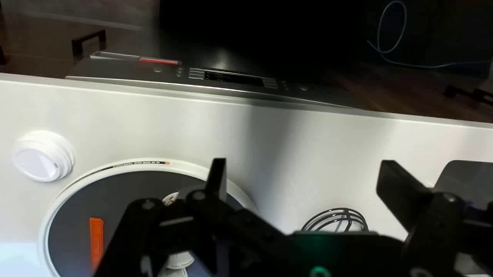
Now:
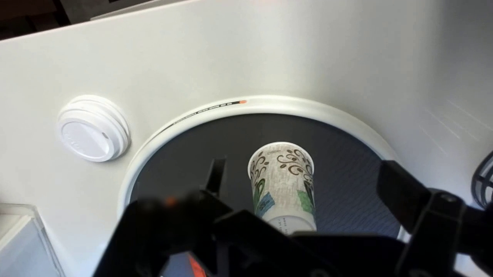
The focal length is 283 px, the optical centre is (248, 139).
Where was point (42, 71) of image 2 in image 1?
[15, 106]
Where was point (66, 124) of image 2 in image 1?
[24, 150]
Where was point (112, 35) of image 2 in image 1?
[84, 99]
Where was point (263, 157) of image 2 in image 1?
hidden
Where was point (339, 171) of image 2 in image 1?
hidden
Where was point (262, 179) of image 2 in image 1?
hidden
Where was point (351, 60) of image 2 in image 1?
[241, 152]
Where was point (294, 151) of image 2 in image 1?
hidden
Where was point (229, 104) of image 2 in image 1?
[158, 162]
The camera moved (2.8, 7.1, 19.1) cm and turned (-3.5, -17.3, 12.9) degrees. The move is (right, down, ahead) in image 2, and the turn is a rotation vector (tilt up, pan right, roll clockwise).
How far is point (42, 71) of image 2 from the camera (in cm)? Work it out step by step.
Same point in image 1: (15, 106)
Lens distortion: small
With the camera's turn undone = (15, 106) rotated by (3.5, 17.3, -12.9) degrees = (129, 131)
Shift in x = 129 − 42 = 87 px
Pixels from centre = 129 − 248 = -119 px
Depth = (focal length × move right − pixels from centre × move ahead) / shift = (283 × 2.8 − (-119) × 19.1) / 87 = (792.4 − (-2272.9)) / 87 = 3065.3 / 87 = 35.2 cm
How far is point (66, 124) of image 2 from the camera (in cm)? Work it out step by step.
Same point in image 1: (24, 150)
Lens distortion: small
With the camera's turn undone = (24, 150) rotated by (3.5, 17.3, -12.9) degrees = (144, 165)
Shift in x = 144 − 66 = 78 px
Pixels from centre = 144 − 248 = -104 px
Depth = (focal length × move right − pixels from centre × move ahead) / shift = (283 × 2.8 − (-104) × 19.1) / 78 = (792.4 − (-1986.4)) / 78 = 2778.8 / 78 = 35.6 cm
